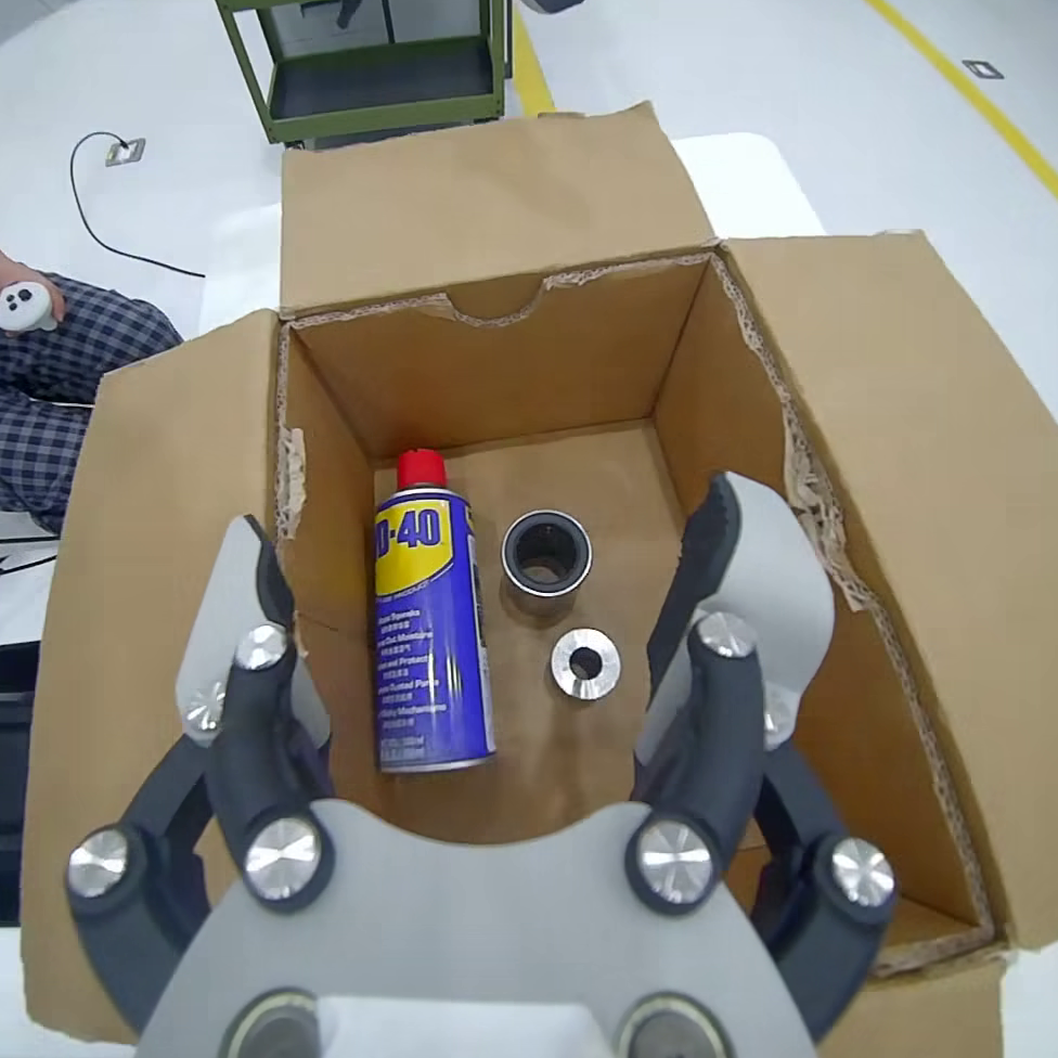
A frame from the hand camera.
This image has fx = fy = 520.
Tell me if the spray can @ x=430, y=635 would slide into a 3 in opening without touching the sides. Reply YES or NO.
YES

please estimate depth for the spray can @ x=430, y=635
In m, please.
0.282 m

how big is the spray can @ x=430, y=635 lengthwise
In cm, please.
19.0 cm

